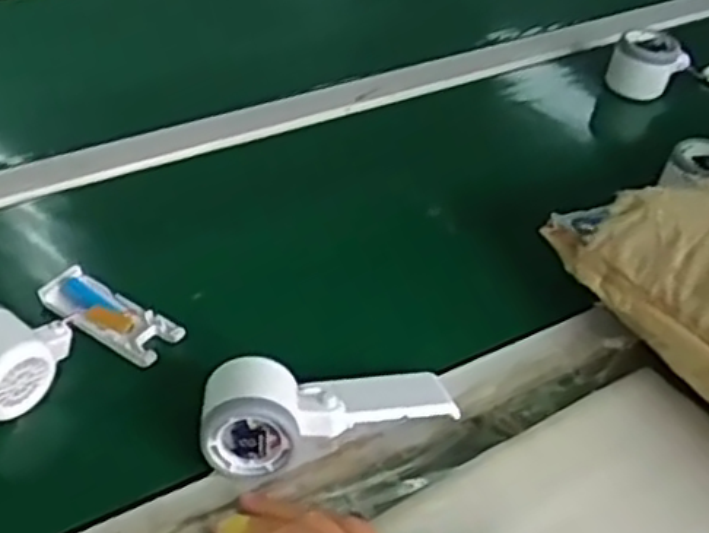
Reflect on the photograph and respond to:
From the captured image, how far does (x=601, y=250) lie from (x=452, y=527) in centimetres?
22.3

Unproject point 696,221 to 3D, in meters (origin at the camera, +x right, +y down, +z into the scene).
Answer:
(0.213, -0.028, 0.600)

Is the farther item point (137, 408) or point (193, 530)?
point (137, 408)

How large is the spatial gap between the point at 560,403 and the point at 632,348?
82 millimetres

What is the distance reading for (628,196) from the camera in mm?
642

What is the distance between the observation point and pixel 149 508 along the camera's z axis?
519 mm

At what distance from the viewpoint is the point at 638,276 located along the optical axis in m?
0.616

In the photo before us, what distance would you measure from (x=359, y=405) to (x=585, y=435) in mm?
141

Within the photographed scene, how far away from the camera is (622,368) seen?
672mm

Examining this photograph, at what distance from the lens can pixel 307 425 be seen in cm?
53.5

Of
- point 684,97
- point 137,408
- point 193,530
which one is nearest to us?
point 193,530

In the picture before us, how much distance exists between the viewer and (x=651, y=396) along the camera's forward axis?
64.4 cm

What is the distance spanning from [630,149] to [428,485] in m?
0.581

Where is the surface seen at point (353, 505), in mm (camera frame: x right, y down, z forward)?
(-1, 143, 538)

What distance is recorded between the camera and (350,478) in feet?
1.826

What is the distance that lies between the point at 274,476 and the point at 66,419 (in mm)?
145

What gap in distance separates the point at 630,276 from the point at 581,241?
4.9cm

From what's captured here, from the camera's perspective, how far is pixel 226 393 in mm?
534

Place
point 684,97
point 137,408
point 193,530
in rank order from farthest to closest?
1. point 684,97
2. point 137,408
3. point 193,530

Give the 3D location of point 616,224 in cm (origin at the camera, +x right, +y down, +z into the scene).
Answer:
(17.3, -2.8, 63.2)

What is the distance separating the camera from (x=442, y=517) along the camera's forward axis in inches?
21.27
